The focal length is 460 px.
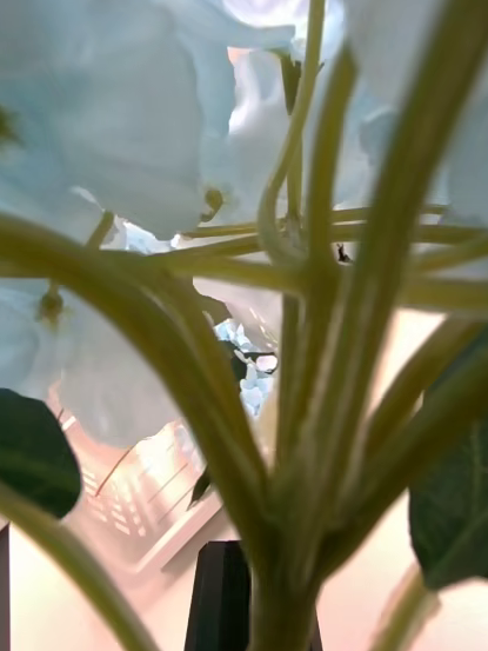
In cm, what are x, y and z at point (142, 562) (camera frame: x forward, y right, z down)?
(50.6, -11.1, 26.0)

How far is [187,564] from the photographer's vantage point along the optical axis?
51.7 cm

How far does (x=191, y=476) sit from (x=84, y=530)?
145 mm

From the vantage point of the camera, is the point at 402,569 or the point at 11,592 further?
the point at 11,592

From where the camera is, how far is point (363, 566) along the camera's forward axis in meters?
0.401

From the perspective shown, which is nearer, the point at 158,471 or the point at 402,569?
the point at 402,569

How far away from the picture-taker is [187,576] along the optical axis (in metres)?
0.508

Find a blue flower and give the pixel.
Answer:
[279,557]

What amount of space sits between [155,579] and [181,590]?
0.154ft

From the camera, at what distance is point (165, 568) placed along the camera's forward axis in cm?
53.4

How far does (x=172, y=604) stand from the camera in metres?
0.491

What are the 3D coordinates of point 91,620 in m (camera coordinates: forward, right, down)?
(0.542, -0.181, 0.349)

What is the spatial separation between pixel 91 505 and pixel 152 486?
0.276ft

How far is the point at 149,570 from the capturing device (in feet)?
1.660

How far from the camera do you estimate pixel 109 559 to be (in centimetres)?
52.3

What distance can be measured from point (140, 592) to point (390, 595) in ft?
0.978

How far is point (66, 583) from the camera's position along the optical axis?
615 millimetres
